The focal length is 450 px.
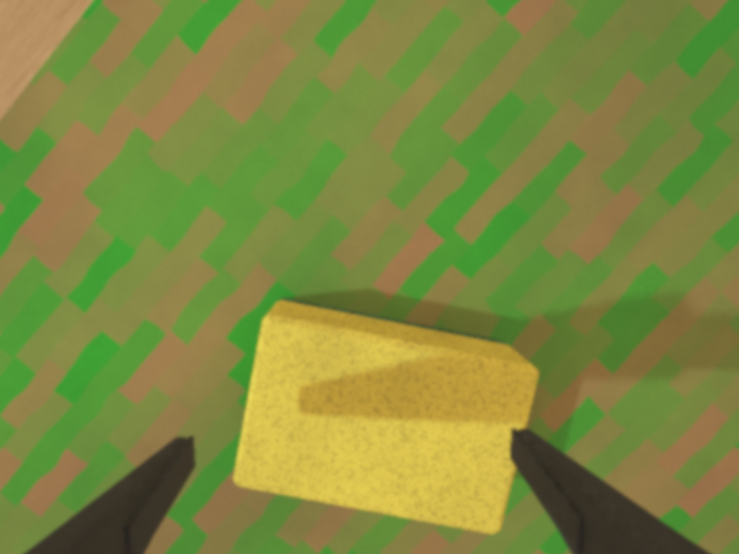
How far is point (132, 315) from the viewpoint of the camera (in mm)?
202

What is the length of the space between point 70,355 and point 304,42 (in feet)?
0.57

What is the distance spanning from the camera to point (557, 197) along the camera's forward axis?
0.20m

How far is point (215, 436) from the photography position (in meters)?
0.21

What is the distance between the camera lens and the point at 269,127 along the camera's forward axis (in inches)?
7.61

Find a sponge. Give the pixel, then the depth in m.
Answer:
(384, 415), 0.173 m

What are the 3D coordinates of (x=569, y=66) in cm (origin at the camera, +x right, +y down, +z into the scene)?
(8.6, -9.1, 19.6)

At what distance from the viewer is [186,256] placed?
199 mm

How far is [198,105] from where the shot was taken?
191 millimetres

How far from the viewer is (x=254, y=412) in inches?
6.72

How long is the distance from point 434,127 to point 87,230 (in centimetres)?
16.0

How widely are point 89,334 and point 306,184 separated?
12.0 cm

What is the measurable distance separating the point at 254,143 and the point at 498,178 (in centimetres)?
10.9

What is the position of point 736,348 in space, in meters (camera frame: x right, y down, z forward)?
(0.167, 0.032, 0.217)

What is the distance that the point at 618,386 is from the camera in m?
0.22
